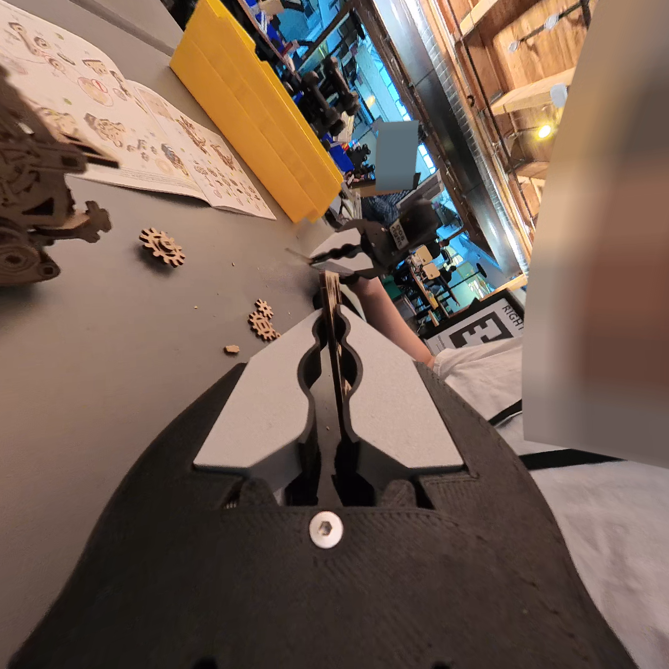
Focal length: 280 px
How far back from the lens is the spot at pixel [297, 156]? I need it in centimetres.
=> 43.3
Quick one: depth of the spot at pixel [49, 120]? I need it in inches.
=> 6.9
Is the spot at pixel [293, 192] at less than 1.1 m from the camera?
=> Yep
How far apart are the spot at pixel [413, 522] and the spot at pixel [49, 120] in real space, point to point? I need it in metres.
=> 0.283
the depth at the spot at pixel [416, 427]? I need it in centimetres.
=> 7.3
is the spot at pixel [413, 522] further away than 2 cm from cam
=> Yep
